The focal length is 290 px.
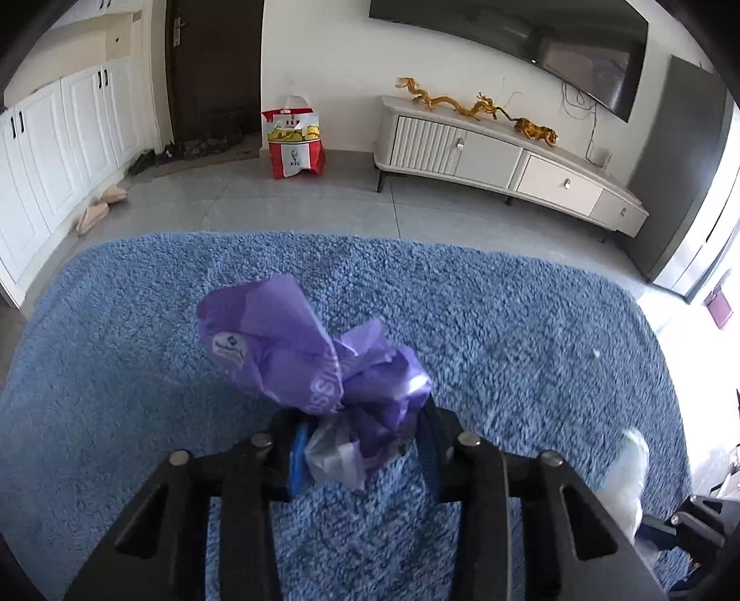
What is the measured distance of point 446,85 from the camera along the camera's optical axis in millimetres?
979

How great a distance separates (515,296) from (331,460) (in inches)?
6.24

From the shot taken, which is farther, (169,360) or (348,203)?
(348,203)

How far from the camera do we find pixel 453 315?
16.0 cm

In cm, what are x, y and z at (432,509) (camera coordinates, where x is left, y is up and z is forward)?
(-2.8, -8.4, 9.6)

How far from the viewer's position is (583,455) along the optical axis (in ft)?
0.361

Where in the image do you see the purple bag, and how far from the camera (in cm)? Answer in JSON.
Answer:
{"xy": [314, 361], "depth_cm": 8.3}

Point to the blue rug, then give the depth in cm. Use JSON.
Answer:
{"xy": [508, 323], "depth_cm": 16.1}

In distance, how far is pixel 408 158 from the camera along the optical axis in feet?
3.483

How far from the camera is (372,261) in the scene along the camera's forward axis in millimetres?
179

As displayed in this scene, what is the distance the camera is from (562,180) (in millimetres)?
1053

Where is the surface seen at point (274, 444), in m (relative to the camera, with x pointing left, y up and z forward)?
(0.028, -0.040, 0.076)

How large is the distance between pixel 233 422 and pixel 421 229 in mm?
1032

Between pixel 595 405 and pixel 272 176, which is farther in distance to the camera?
pixel 272 176

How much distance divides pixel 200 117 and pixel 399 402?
2427 millimetres

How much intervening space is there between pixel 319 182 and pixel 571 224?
1.485 metres

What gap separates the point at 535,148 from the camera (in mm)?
958

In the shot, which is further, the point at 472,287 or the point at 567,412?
the point at 472,287

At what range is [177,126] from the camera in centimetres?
151.8
